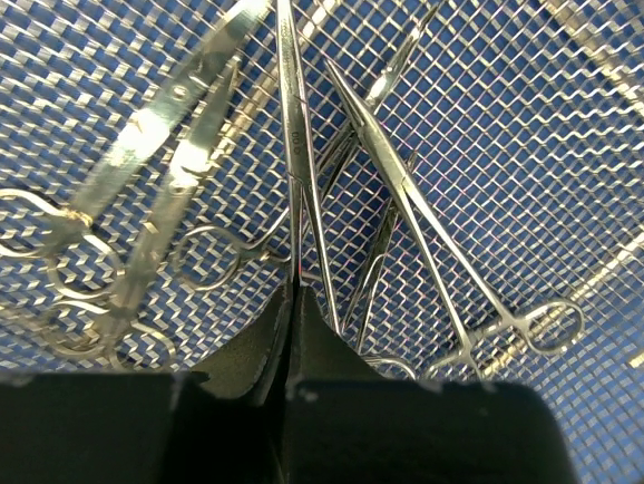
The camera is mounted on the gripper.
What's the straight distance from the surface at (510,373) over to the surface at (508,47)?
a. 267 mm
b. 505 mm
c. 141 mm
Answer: c. 141 mm
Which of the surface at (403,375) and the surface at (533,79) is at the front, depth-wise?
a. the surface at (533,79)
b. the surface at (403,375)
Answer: a. the surface at (533,79)
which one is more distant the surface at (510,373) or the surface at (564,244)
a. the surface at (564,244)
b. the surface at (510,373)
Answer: b. the surface at (510,373)
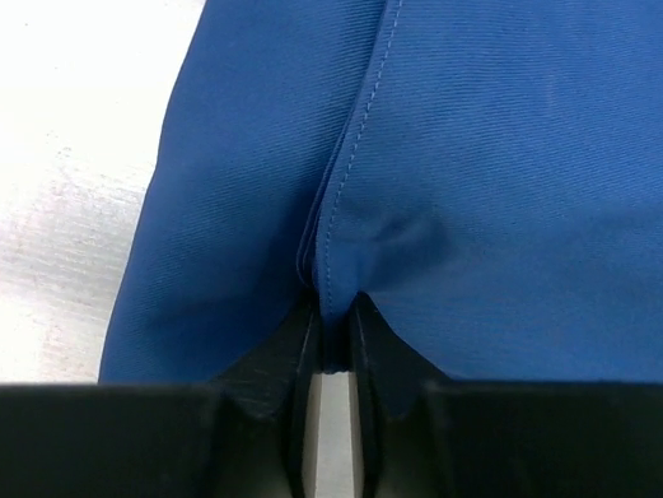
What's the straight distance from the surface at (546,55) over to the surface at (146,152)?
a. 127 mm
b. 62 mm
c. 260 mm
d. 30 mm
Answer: a. 127 mm
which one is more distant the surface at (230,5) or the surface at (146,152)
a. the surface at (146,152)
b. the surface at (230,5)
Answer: a. the surface at (146,152)
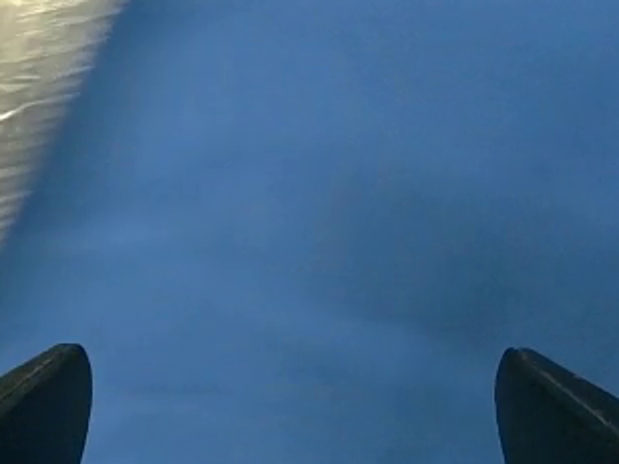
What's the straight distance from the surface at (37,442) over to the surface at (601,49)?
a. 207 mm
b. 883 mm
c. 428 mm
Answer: a. 207 mm
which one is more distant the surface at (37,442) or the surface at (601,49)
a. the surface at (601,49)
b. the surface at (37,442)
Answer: a. the surface at (601,49)
